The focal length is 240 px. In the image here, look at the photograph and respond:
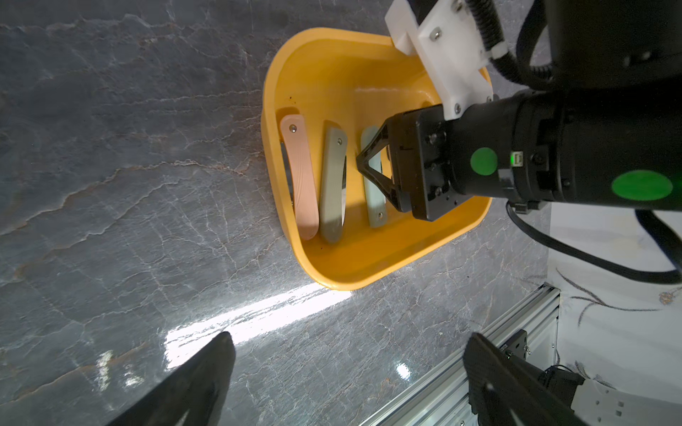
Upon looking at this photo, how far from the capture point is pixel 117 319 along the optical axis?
0.155 m

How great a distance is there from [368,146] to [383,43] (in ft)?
0.239

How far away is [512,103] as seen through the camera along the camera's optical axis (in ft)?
0.406

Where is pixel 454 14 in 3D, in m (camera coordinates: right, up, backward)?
(0.064, 0.108, -0.140)

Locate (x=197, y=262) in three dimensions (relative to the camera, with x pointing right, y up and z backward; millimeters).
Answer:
(-110, -36, -177)

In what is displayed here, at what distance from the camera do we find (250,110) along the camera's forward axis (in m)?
0.188

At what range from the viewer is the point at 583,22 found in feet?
0.257

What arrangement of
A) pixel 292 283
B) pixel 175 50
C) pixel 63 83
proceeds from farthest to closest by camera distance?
pixel 292 283 → pixel 175 50 → pixel 63 83

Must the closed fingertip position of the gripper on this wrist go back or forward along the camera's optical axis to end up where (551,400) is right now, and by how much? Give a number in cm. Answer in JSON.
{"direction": "back", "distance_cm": 3.5}

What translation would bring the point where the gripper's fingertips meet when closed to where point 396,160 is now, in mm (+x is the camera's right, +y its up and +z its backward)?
(35, 83, -69)

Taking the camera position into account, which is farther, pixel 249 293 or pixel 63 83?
pixel 249 293

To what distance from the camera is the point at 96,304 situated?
0.149 meters

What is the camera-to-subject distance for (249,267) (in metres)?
0.198

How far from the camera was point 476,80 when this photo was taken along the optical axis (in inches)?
6.18

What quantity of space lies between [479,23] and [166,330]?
269 mm

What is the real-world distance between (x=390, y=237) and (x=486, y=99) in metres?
0.135

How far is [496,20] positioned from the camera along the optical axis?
0.127 metres

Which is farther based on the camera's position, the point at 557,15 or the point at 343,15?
the point at 343,15

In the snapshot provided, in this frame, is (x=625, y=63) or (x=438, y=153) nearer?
(x=625, y=63)

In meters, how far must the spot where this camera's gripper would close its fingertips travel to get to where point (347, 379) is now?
0.213

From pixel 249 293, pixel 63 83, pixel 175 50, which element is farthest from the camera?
pixel 249 293

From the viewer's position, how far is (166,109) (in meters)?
0.159

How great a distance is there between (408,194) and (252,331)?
0.551ft

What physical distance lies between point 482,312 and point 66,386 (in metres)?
0.502

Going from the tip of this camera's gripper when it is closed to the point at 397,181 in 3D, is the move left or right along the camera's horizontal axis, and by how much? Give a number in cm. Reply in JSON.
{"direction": "right", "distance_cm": 3.6}

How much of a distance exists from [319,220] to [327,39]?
0.132 meters

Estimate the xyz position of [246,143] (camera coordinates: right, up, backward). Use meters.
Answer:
(-0.078, 0.050, -0.188)
